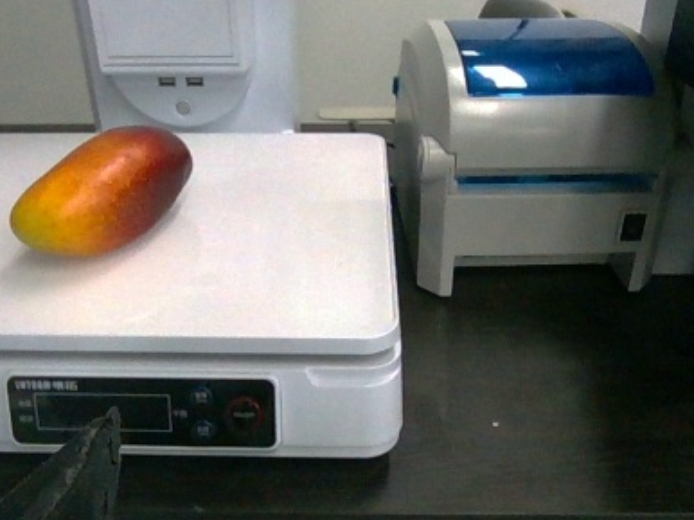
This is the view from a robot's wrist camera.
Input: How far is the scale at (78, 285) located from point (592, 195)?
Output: roughly 0.336 m
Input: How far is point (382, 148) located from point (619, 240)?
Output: roughly 0.187 m
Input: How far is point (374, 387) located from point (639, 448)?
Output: roughly 0.164 m
